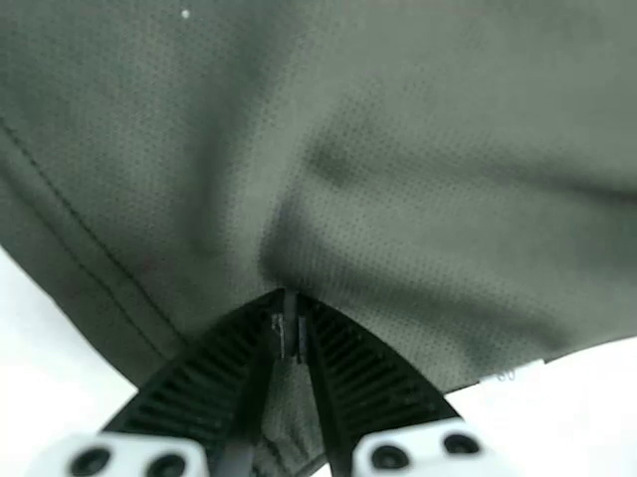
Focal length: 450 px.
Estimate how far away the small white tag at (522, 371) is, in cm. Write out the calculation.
Actual size ≈ 1.7 cm
Edges: (489, 383), (543, 365)
Size in the image = √((543 − 489)² + (383 − 365)²) = 57 px
Depth = focal length × actual size ÷ size in the image = 450 × 1.7 ÷ 57 = 13.4 cm
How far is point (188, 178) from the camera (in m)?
0.109
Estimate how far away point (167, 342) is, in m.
0.126
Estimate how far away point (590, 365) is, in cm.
13.7
